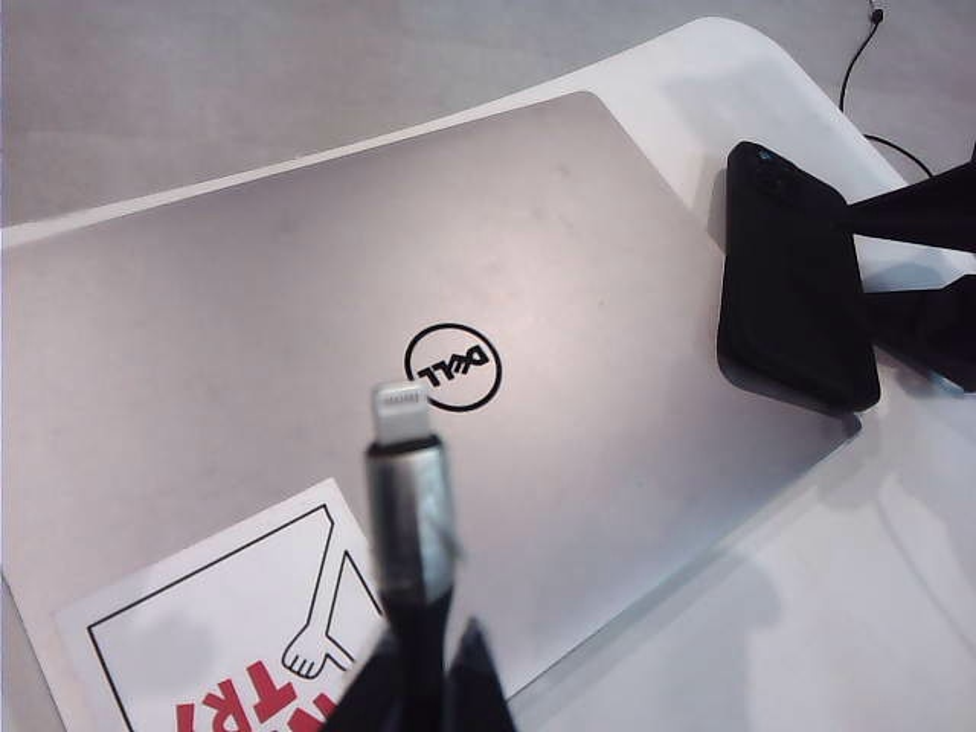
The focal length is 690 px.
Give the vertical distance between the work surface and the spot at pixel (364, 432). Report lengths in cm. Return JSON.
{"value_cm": 0.0}

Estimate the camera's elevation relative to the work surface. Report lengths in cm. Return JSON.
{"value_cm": 24.6}

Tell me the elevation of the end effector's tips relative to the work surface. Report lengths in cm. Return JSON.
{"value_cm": 14.7}

